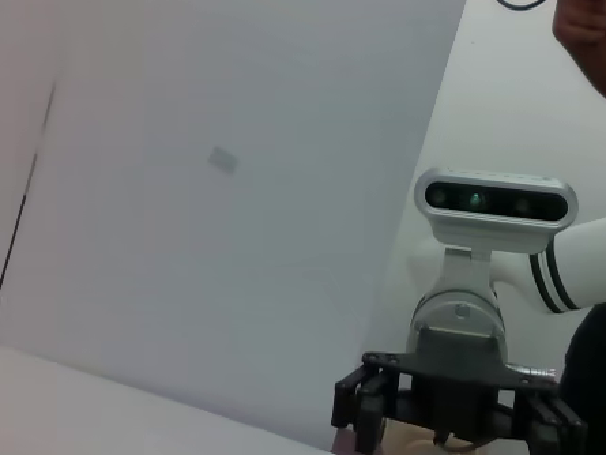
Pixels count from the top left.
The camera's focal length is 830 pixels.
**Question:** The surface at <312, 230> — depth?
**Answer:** 90.1 centimetres.

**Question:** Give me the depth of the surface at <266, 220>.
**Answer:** 90.6 centimetres.

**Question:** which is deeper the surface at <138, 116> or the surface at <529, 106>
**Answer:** The surface at <529, 106>.

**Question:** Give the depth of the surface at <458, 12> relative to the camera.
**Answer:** 87.4 centimetres.

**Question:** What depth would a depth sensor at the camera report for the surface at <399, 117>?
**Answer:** 88.8 centimetres.

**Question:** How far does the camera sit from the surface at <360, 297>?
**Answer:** 89.7 centimetres.

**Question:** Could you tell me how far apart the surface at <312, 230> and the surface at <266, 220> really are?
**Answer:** 5.2 centimetres.

